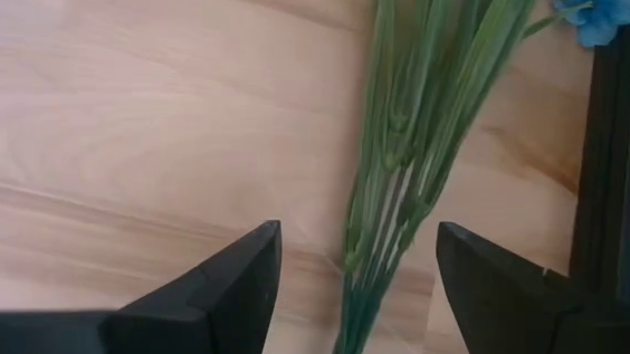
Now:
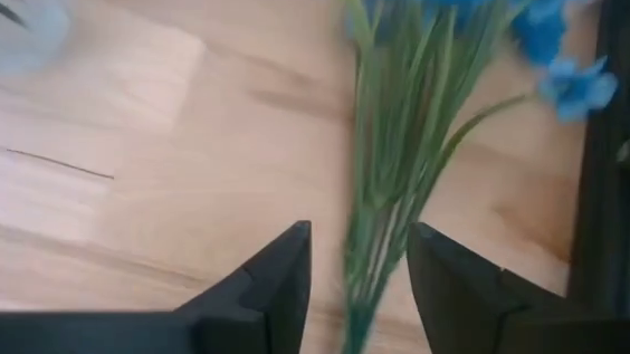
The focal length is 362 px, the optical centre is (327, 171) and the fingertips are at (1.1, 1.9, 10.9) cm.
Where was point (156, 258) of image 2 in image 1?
[36, 183]
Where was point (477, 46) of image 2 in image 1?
out of view
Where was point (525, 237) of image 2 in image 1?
[526, 162]
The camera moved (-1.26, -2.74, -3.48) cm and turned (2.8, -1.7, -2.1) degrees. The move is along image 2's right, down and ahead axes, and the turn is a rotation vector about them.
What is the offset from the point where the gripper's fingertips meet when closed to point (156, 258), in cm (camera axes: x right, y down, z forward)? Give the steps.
Same point in image 1: (36, 183)
Lens distortion: small
With the camera's turn undone = (36, 183) rotated by (-2.8, 1.7, 2.1) degrees = (52, 190)
Parallax in x = 52 - 156 = -104 px
Pixels from centre = 52 - 327 = -275 px
Depth = (focal length * move right - pixels from centre * move ahead) / parallax = (362 * (-1.26) - (-275) * (-3.48)) / (-104) = (-456.12 - 957) / (-104) = -1413.12 / (-104) = 13.6 cm
Right of the camera = (x - centre x) * depth / focal length = (156 - 327) * 13.6 / 362 = -6.4 cm
Down from the camera = (y - centre y) * depth / focal length = (258 - 171) * 13.6 / 362 = 3.3 cm
Offset = (right, down, depth) - fingertips = (-6.4, 3.3, 13.6) - (1.1, 1.9, 10.9) = (-7.5, 1.4, 2.7) cm
Between the fingers? no
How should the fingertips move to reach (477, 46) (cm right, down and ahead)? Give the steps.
Same point in image 1: out of view, so can't triangulate
Estimated depth: about 16.7 cm
Right of the camera = (x - centre x) * depth / focal length = (477 - 327) * 16.7 / 362 = 6.9 cm
Down from the camera = (y - centre y) * depth / focal length = (46 - 171) * 16.7 / 362 = -5.8 cm
Offset = (right, down, depth) - fingertips = (6.9, -5.8, 16.7) - (1.1, 1.9, 10.9) = (5.8, -7.7, 5.8) cm
Between the fingers? no
